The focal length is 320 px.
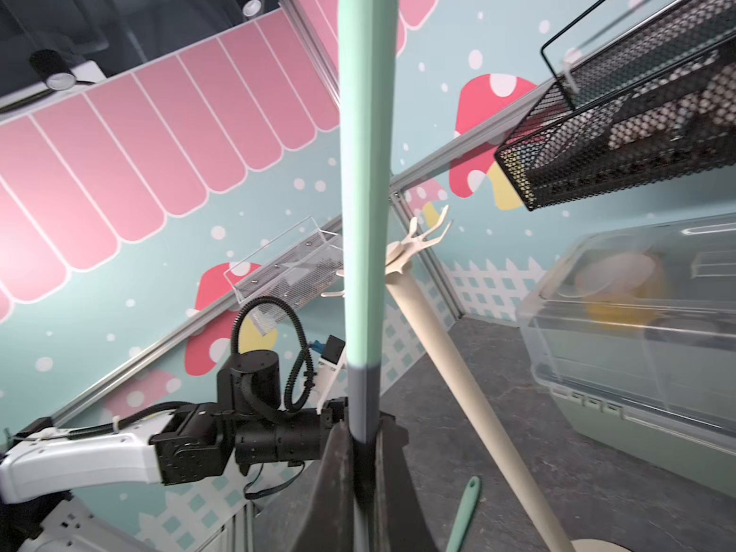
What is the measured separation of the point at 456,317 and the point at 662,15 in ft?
2.53

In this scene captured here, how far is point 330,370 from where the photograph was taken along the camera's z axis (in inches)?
16.63

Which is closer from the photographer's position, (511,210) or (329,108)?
(511,210)

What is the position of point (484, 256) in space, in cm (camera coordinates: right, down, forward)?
(28.5, -4.5, 78.5)

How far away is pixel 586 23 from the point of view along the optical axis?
39.0 cm

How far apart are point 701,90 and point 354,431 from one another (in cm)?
31.8

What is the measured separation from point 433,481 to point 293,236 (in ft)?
1.93

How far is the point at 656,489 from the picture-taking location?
1.249 feet

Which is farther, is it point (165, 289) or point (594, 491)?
point (165, 289)

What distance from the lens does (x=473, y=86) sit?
565 mm

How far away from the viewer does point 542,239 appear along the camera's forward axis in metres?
0.62

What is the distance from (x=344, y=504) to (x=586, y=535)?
0.47 meters

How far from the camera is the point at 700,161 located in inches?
9.49

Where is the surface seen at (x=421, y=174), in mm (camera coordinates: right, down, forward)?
(128, -230, 759)

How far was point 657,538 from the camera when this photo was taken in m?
0.35

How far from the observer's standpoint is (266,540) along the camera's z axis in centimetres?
65.3

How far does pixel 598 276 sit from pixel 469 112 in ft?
1.20

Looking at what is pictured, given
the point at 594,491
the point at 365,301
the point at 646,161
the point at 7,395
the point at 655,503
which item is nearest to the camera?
the point at 365,301

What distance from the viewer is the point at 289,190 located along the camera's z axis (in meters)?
0.83

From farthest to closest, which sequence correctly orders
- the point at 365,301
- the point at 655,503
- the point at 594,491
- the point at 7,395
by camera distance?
the point at 7,395
the point at 594,491
the point at 655,503
the point at 365,301

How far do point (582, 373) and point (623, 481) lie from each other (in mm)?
133

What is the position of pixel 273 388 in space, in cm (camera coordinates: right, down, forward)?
(-11.7, 12.8, 38.8)

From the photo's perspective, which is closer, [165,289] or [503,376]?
[503,376]
